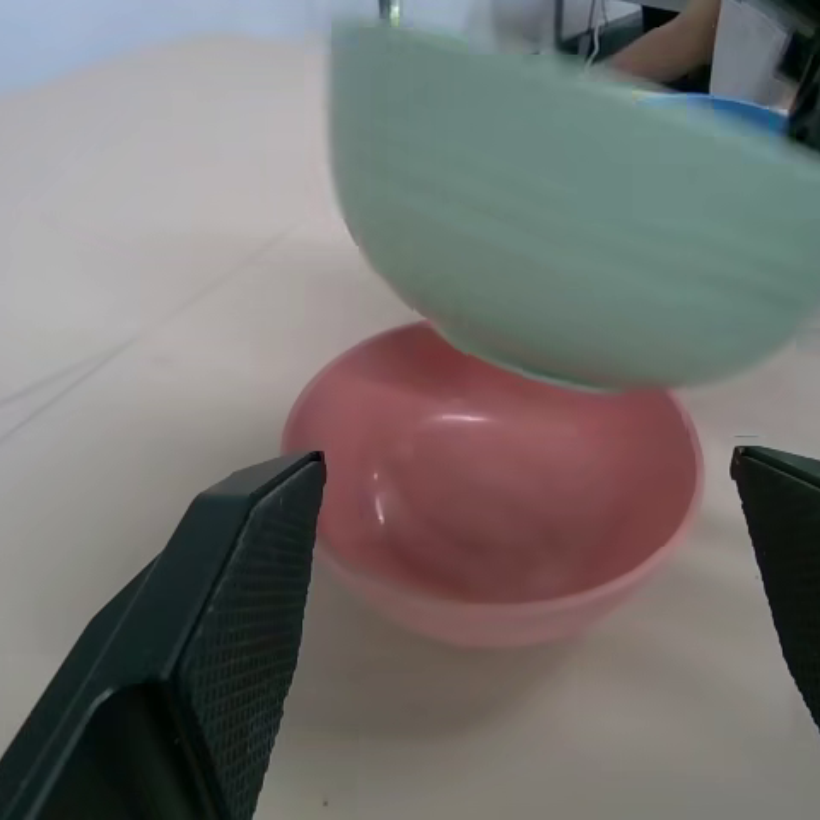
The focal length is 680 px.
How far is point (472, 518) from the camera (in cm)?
24.1
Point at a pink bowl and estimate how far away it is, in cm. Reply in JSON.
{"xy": [494, 504], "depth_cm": 24.6}
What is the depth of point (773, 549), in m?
0.092
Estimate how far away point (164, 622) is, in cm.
6.0
